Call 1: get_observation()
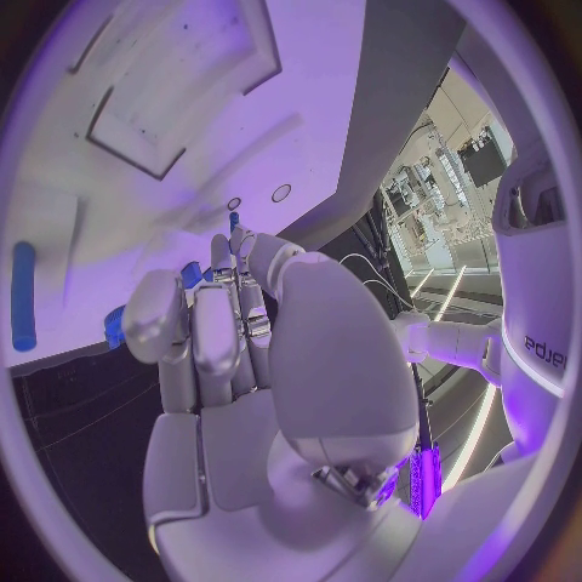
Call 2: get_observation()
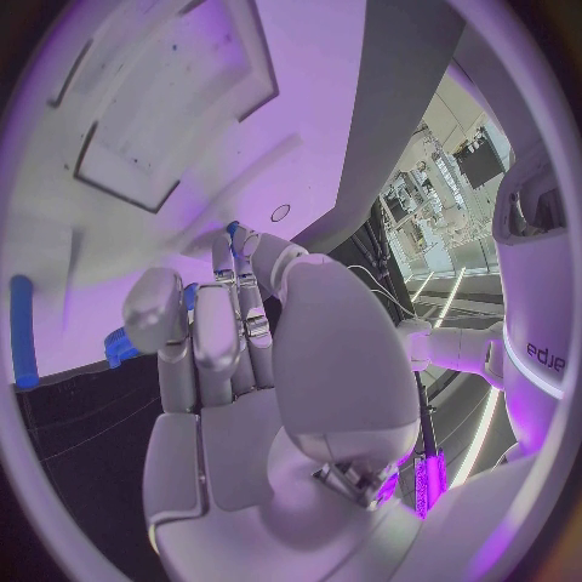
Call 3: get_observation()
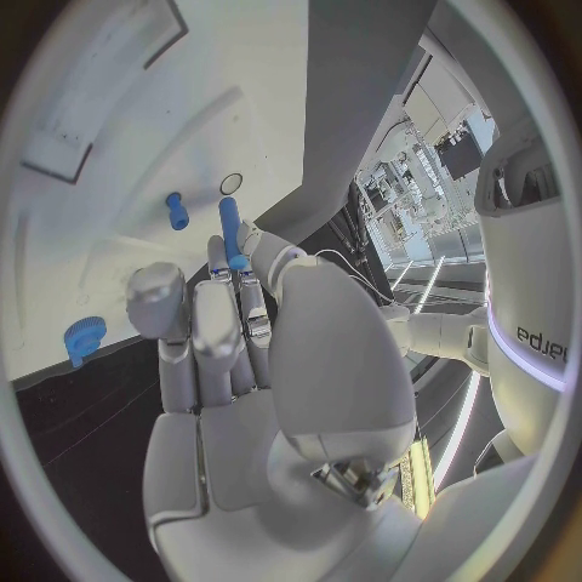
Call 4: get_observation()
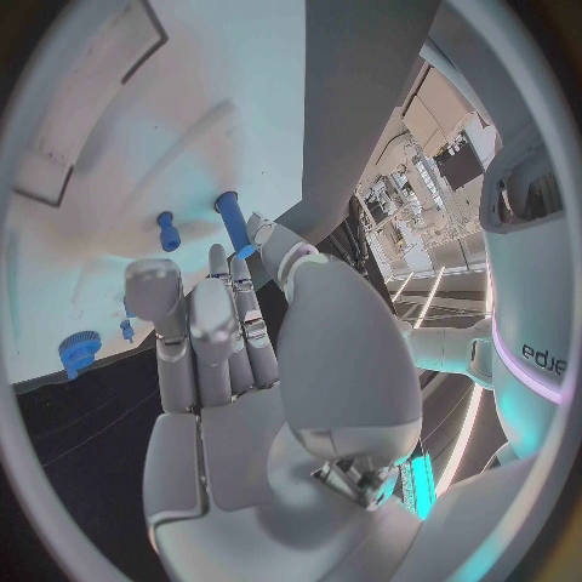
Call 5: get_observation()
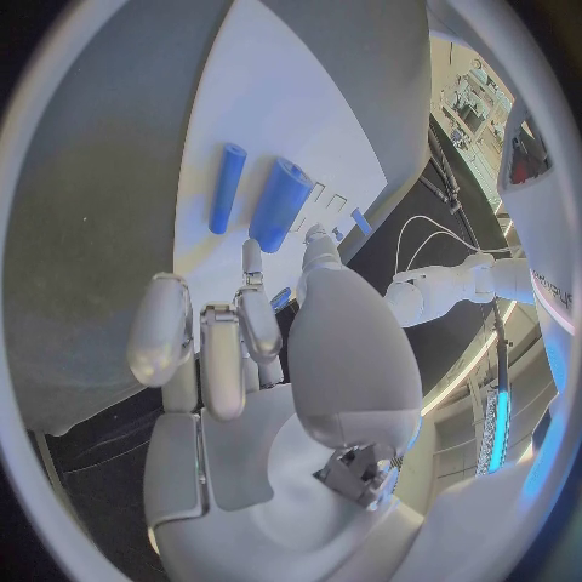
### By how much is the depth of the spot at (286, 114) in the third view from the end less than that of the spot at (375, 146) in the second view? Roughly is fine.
0.04m

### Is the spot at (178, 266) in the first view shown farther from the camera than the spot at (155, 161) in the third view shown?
yes

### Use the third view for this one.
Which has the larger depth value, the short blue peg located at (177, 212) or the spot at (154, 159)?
the short blue peg located at (177, 212)

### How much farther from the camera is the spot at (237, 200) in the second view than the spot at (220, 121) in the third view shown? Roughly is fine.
0.03m

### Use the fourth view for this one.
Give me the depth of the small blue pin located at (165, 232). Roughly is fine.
0.09m

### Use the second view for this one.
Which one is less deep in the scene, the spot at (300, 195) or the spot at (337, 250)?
the spot at (300, 195)

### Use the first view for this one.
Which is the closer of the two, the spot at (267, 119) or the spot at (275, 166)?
the spot at (267, 119)

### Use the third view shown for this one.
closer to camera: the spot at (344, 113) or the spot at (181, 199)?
the spot at (181, 199)

